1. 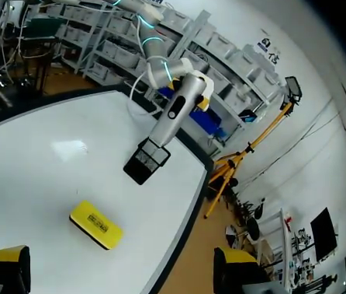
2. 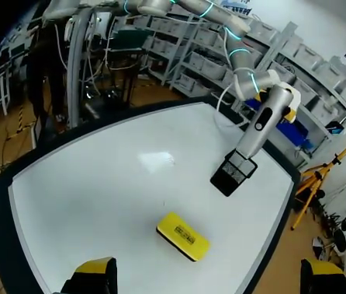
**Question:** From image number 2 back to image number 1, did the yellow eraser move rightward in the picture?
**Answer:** no

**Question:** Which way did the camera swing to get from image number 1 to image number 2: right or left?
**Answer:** left

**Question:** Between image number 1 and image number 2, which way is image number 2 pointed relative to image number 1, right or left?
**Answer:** left

